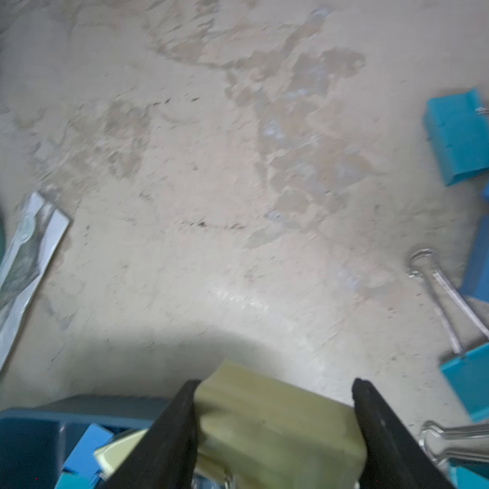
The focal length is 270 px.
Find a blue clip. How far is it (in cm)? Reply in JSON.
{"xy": [465, 146], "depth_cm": 17.2}
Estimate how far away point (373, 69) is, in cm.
21.7
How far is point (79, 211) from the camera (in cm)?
31.3
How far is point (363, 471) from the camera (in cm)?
8.3
